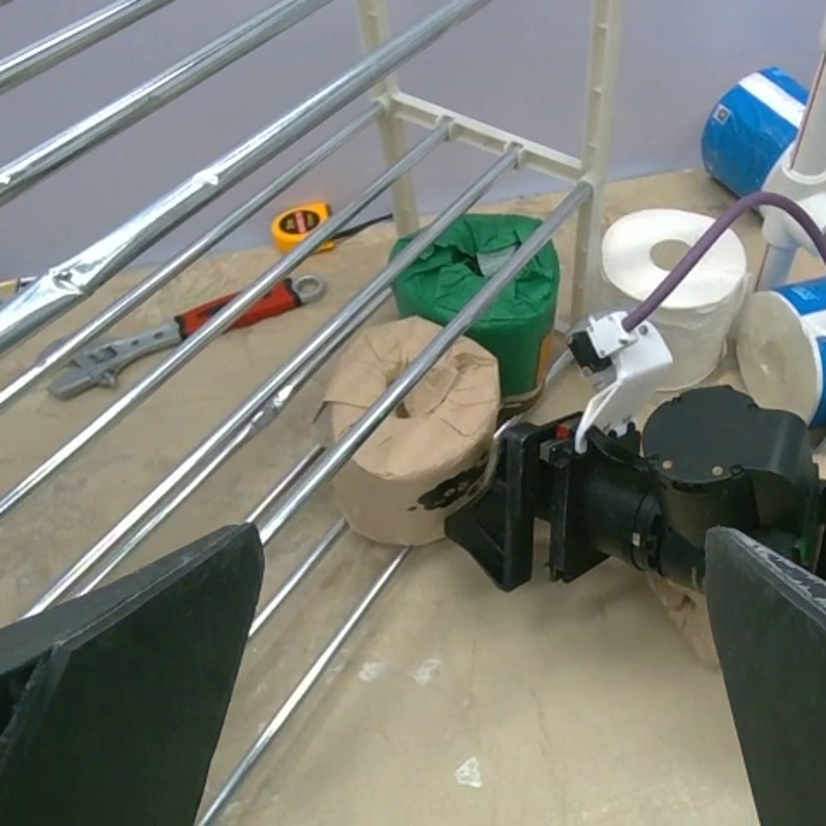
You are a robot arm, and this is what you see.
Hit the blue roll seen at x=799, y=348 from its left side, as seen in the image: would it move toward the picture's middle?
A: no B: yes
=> A: no
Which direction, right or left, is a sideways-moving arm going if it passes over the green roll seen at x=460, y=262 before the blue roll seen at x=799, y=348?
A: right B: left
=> A: right
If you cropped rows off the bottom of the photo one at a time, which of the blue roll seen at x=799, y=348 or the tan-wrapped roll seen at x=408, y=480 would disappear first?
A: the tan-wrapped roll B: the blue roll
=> A: the tan-wrapped roll
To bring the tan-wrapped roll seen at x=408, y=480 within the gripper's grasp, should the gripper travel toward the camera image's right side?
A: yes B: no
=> B: no
